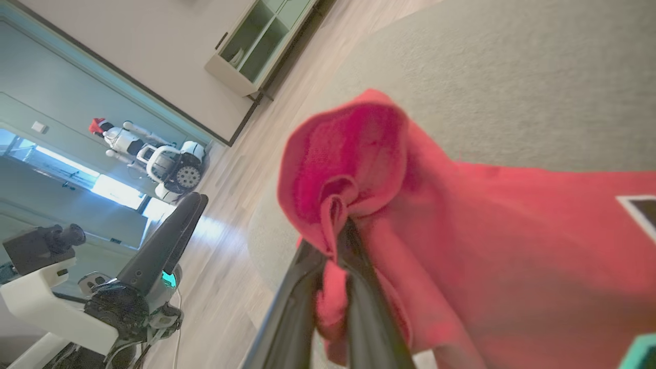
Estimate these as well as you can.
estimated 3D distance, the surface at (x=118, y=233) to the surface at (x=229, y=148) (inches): 100
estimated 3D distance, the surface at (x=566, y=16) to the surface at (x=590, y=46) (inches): 2
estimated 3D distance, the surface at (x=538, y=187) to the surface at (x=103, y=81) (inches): 161
